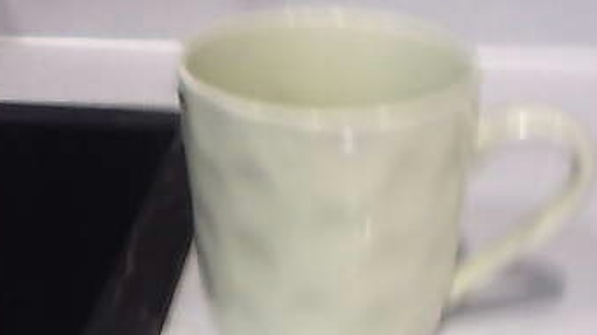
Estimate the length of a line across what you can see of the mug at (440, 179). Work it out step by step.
Actual size ≈ 12.3 cm
Endpoints: (192, 206), (593, 163)
Size in pixels = √((593 - 192)² + (206 - 163)²) = 403 px
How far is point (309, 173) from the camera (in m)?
0.210
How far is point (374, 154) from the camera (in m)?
0.208
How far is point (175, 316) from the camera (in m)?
0.286
